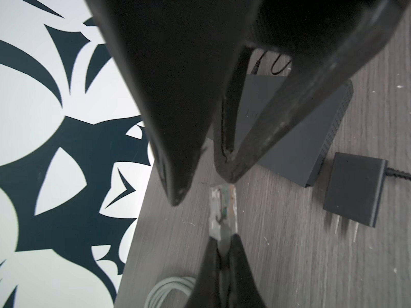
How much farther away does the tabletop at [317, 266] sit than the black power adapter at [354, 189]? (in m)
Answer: 0.028 m
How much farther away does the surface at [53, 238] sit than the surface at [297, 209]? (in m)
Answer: 0.194 m
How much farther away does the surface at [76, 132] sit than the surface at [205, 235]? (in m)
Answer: 0.120 m
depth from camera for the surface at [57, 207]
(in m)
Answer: 0.372 m
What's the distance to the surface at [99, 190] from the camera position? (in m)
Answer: 0.409 m
